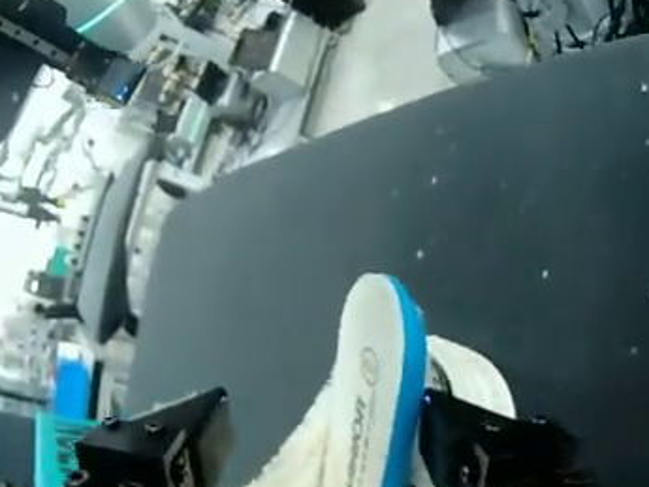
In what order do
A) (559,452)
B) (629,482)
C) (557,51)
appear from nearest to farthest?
(559,452) → (629,482) → (557,51)

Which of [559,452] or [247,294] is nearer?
[559,452]

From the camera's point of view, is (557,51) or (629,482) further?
(557,51)

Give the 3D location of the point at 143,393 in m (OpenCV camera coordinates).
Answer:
(-0.262, 0.216, 0.505)

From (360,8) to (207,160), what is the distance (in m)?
1.58

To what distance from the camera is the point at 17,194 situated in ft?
3.59

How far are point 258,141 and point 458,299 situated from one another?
81.24 inches

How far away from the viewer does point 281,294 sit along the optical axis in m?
0.30

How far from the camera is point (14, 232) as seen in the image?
12.171 ft

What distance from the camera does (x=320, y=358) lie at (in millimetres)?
245

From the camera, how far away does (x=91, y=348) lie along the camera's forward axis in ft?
3.88

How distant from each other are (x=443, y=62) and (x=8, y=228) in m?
4.92

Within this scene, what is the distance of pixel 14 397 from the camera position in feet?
4.16

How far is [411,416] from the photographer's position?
10.0cm

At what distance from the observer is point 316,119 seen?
1835 mm

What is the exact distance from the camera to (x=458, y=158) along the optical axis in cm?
20.6

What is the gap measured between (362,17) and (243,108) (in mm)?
852

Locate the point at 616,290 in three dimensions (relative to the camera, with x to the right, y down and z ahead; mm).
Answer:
(113, 17, 123)

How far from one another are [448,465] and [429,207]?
15.1 centimetres

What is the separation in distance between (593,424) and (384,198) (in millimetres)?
173

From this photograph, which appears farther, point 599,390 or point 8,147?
point 8,147

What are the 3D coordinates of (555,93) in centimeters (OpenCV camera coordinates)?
(11.6, -7.7, 16.6)

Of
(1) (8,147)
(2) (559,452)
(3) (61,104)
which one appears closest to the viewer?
(2) (559,452)
